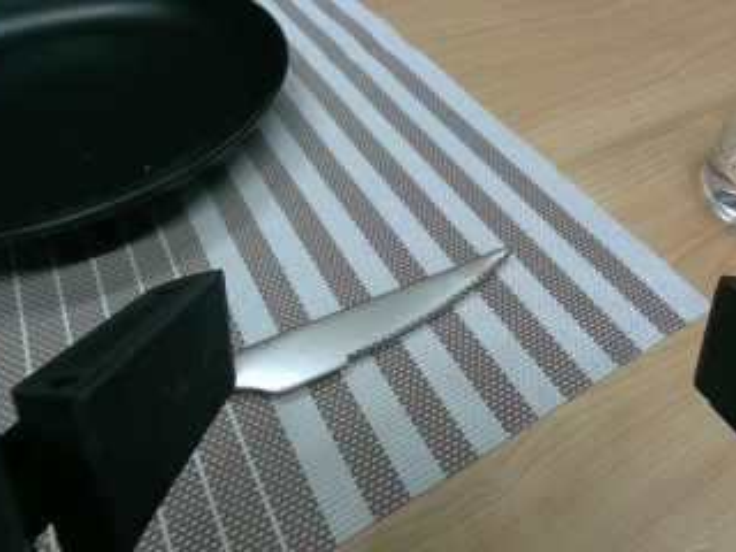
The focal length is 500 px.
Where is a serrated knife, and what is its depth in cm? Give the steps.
Position in the image: (376, 330)
Edges: (363, 300), (381, 343)
Size in the image = √((381 − 363)² + (343 − 300)²) = 47 px
True size ≈ 1.7 cm
Distance = focal length × true size / size in the image = 500 × 1.7 / 47 = 18.1 cm
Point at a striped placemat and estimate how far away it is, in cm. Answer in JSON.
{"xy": [438, 217], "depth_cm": 20.6}
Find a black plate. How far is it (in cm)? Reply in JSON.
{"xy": [81, 104], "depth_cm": 23.7}
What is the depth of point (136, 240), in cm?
19.4
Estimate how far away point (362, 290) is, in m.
0.182
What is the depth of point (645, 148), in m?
0.238
